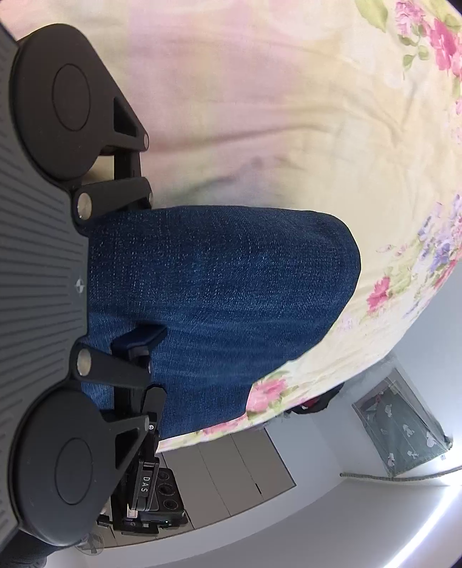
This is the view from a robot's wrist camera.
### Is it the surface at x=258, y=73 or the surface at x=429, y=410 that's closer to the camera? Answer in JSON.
{"answer": "surface at x=258, y=73"}

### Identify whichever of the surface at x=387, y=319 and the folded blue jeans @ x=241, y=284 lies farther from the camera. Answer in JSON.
{"answer": "surface at x=387, y=319"}

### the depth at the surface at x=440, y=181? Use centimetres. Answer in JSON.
{"answer_cm": 28.6}

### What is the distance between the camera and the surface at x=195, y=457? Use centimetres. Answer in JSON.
{"answer_cm": 258.2}

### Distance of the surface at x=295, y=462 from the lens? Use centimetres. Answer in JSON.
{"answer_cm": 271.1}

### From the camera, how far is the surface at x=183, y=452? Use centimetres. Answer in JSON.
{"answer_cm": 259.9}

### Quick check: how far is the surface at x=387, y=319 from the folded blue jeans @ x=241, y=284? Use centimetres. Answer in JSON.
{"answer_cm": 61.1}

